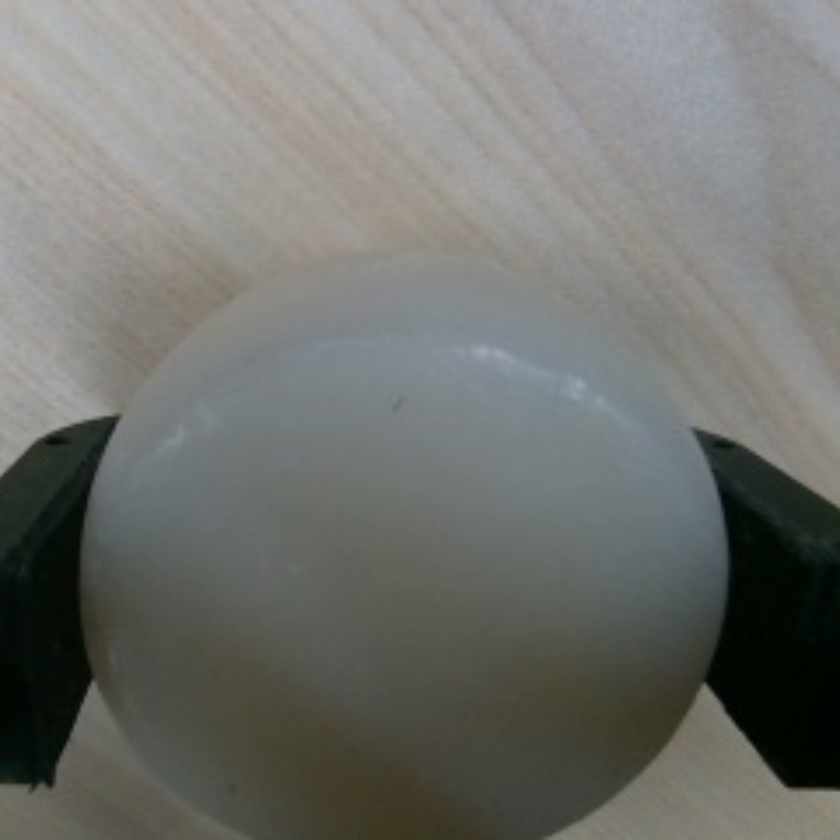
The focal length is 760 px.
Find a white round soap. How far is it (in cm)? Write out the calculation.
Position in the image: (404, 544)
Edges: (85, 547), (722, 547)
Size in the image = 722 - 85 = 637 px
Physical size: about 6.2 cm
Depth = focal length * physical size / size in the image = 760 * 6.2 / 637 = 7.4 cm
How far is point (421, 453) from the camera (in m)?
0.067
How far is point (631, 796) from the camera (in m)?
0.139
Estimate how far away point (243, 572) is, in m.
0.072
